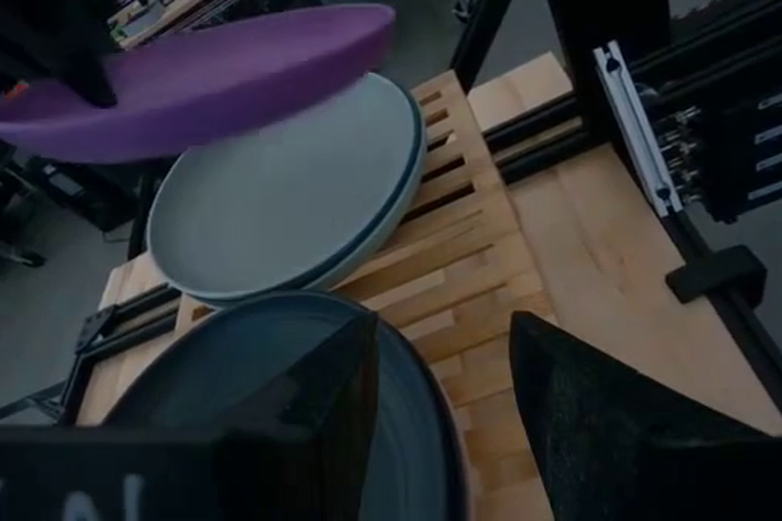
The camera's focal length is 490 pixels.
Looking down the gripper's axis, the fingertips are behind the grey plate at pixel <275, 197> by 21.9 cm.
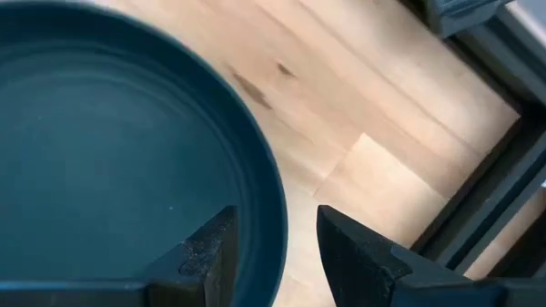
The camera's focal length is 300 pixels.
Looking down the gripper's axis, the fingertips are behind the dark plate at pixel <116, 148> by 5.2 cm.
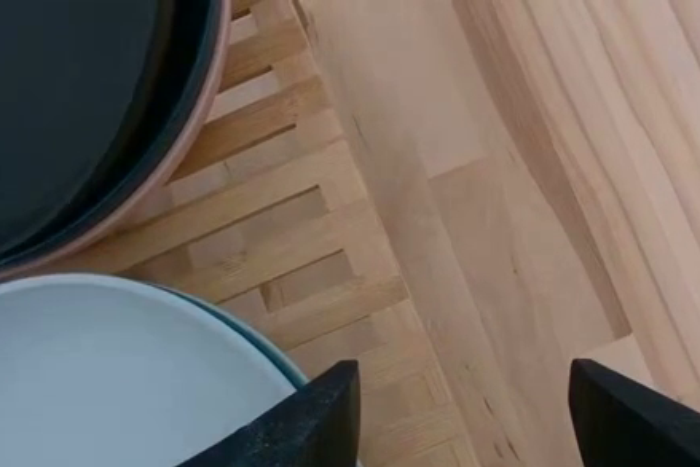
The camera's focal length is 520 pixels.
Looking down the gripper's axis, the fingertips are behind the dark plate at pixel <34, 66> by 10.4 cm.
